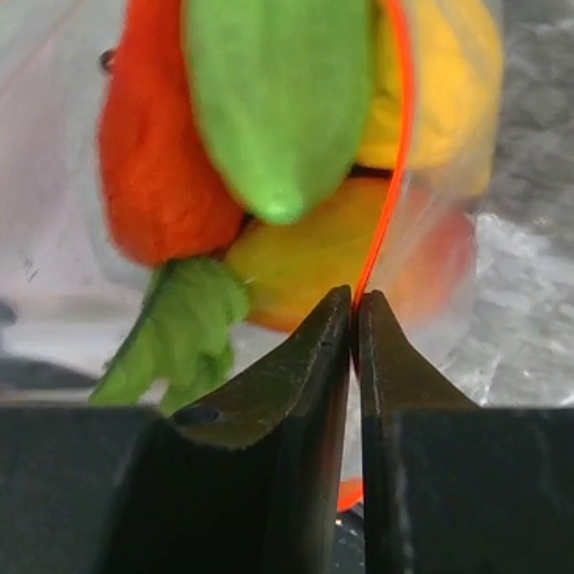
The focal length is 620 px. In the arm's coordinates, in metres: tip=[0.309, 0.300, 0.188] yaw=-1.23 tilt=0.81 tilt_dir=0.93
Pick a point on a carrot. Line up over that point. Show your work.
Carrot: pixel (170, 206)
Going straight down, the gripper lands at: (550, 195)
Gap right in the image ≈ -0.037 m
Gap up in the image ≈ 0.024 m
Image right, in the arm's axes = (cos(yaw), sin(yaw)) = (cos(-1.23), sin(-1.23)) = (0.334, -0.942)
Image up, in the arm's axes = (-sin(yaw), cos(yaw)) = (0.942, 0.334)
Move = gap right × image right + gap up × image up = -0.037 × (0.334, -0.942) + 0.024 × (0.942, 0.334) = (0.010, 0.043) m
Goal = tip + move = (0.309, 0.300) + (0.010, 0.043) = (0.319, 0.343) m
Distance to move = √(0.010² + 0.043²) = 0.044 m
Lined up before the move (within 0.02 m)? 0.044 ≥ 0.02, so no
